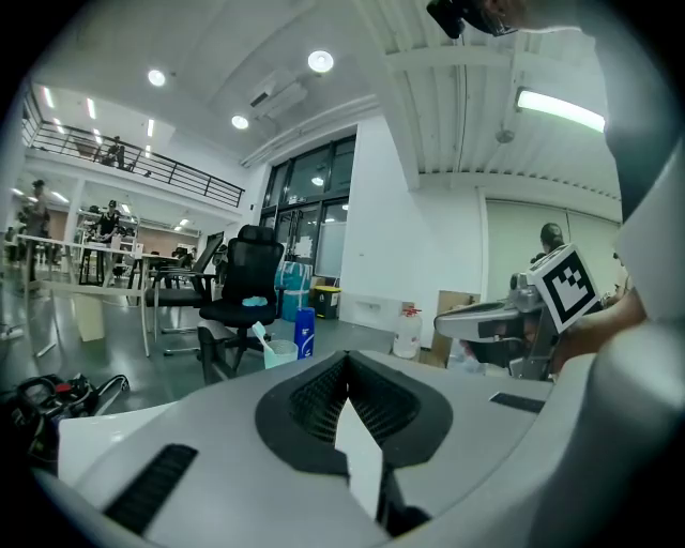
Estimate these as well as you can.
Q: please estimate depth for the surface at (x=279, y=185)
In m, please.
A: roughly 4.576 m
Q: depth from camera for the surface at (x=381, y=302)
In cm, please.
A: roughly 244.4 cm
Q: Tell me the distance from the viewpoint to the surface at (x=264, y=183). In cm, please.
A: roughly 459.0 cm
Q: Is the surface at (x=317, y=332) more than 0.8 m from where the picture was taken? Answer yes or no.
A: yes
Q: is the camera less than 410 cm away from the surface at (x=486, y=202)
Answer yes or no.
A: yes
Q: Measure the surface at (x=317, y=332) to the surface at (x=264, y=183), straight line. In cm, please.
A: roughly 504.7 cm
